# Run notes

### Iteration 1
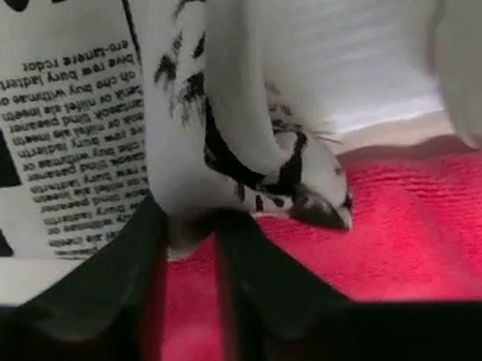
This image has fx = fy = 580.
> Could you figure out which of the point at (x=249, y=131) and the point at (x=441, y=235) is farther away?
the point at (x=441, y=235)
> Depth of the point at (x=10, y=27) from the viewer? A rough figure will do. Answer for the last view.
0.12 m
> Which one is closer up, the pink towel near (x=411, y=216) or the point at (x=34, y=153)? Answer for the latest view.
the point at (x=34, y=153)

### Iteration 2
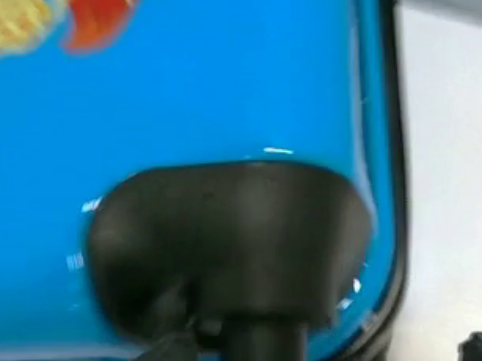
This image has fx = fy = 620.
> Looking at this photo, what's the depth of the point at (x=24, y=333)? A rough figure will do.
0.18 m
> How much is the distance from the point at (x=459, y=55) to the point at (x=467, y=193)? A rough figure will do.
0.10 m
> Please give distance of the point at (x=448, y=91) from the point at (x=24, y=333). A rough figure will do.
0.32 m
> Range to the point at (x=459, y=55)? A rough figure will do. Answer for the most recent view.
0.42 m
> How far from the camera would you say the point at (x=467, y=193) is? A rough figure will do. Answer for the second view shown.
0.38 m
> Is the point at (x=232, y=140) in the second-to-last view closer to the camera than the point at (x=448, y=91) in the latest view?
yes
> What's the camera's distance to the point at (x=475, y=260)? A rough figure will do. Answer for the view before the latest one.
0.17 m
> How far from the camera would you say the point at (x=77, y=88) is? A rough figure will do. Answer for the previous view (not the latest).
0.13 m
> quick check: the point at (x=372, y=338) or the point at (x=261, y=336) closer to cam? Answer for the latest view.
the point at (x=261, y=336)
